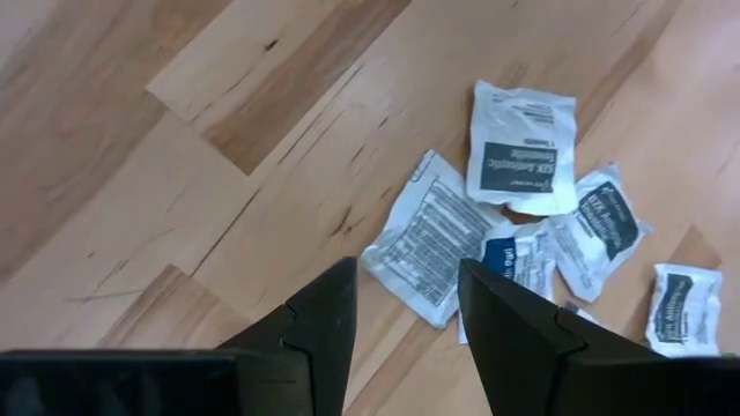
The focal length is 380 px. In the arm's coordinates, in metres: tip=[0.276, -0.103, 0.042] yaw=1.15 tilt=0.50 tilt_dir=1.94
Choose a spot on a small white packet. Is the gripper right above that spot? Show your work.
Small white packet: pixel (599, 232)
Where the gripper would land: (365, 260)
Offset right in the image ≈ 0.112 m
Offset up in the image ≈ 0.009 m
Image right, in the arm's axes = (cos(yaw), sin(yaw)) = (cos(1.15), sin(1.15)) = (0.408, 0.913)
Image up, in the arm's axes = (-sin(yaw), cos(yaw)) = (-0.913, 0.408)
Move = offset right × image right + offset up × image up = 0.112 × (0.408, 0.913) + 0.009 × (-0.913, 0.408) = (0.037, 0.106) m
Goal = tip + move = (0.276, -0.103) + (0.037, 0.106) = (0.313, 0.003) m
Length of the move = √(0.037² + 0.106²) = 0.112 m
Lined up (within 0.02 m)? 0.112 ≥ 0.02, so no
